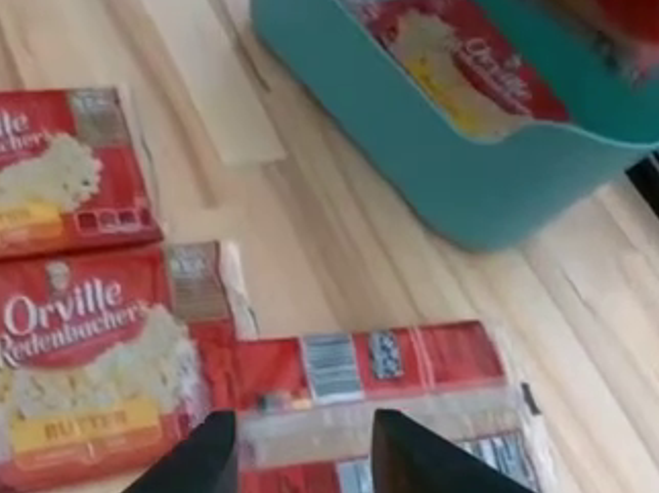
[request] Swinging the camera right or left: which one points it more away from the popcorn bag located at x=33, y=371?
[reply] right
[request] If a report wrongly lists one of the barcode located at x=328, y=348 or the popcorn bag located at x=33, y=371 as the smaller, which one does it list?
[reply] the popcorn bag
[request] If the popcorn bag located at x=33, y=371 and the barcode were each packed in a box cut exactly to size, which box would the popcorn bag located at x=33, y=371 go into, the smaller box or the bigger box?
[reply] the bigger box
